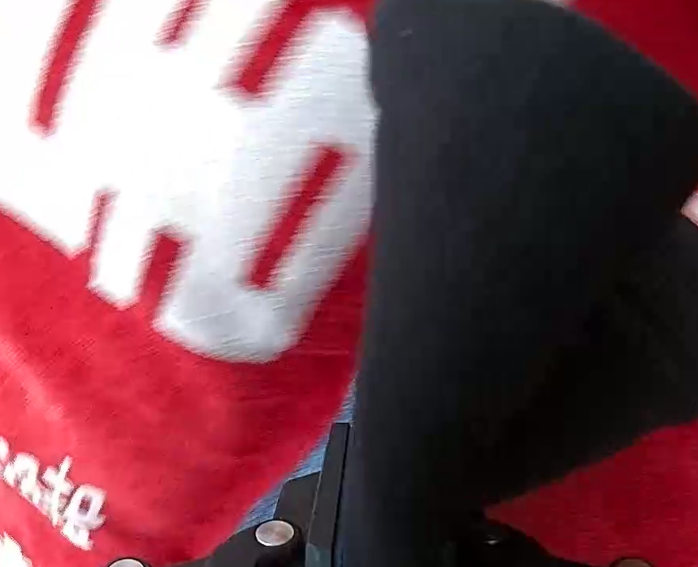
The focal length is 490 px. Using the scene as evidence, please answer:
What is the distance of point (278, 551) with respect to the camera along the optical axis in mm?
74

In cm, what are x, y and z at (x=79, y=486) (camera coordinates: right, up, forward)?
(-21.5, -15.5, 31.5)

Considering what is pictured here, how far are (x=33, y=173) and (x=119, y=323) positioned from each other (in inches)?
3.58

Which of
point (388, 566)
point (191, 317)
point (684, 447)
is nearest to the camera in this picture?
point (388, 566)

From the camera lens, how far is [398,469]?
7.1 centimetres

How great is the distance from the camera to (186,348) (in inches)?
9.36

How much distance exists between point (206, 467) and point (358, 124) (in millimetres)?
244

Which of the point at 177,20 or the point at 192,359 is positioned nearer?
the point at 177,20

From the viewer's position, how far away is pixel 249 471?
0.319m

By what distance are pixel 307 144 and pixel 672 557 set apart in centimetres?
23.8

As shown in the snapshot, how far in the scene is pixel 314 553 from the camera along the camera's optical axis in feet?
0.247

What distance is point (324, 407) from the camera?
28.1 cm

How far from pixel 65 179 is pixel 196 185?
2.76 inches

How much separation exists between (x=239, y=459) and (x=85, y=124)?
228 mm

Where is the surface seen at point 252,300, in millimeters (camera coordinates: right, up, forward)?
(-45, -8, 224)

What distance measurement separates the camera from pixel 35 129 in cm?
18.8

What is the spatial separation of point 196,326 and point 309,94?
0.122 metres

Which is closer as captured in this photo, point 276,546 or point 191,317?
point 276,546

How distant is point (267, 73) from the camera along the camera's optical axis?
0.581 feet

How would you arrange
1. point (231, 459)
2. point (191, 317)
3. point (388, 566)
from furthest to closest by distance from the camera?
point (231, 459), point (191, 317), point (388, 566)

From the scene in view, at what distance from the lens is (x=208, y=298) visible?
222 mm

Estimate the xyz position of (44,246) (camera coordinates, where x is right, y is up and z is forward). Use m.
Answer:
(-0.159, 0.021, 0.218)

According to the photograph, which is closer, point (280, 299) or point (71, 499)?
point (280, 299)
